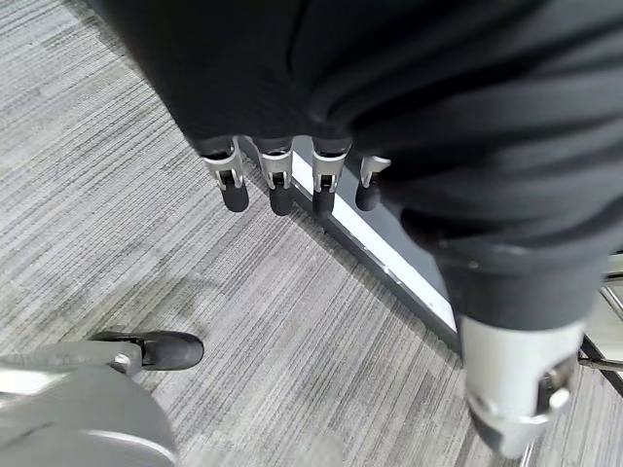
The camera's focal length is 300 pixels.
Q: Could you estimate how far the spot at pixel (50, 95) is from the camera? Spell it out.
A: twenty-one inches
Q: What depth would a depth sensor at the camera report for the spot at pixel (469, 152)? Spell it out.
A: two inches
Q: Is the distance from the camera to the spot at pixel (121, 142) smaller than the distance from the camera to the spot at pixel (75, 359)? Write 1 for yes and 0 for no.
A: 0
